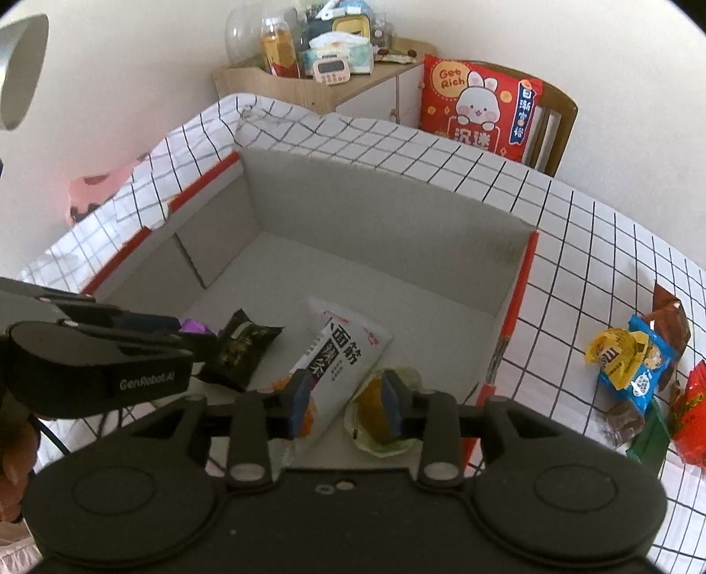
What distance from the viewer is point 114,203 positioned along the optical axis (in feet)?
1.329

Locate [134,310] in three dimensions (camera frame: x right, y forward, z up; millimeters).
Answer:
(-186, 245, -7)

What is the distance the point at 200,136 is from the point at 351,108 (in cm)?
30.7

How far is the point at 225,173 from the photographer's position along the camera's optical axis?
0.280 meters

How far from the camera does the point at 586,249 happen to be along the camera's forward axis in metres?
0.317

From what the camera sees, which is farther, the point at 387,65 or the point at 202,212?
the point at 387,65

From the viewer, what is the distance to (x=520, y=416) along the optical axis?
0.075 meters

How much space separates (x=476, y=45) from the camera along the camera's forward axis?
0.721 m

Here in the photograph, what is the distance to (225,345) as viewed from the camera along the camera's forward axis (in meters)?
0.248

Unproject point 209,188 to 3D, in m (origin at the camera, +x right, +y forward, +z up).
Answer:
(-0.126, 0.270, 0.104)

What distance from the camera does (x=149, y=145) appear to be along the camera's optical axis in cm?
56.9

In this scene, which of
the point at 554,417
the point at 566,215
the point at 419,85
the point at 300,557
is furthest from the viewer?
the point at 419,85

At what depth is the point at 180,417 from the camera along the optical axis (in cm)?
7.8

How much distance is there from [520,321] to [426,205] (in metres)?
0.141

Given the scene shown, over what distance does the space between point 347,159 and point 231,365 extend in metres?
0.342

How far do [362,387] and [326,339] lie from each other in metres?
0.050

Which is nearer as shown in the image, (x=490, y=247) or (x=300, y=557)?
(x=300, y=557)
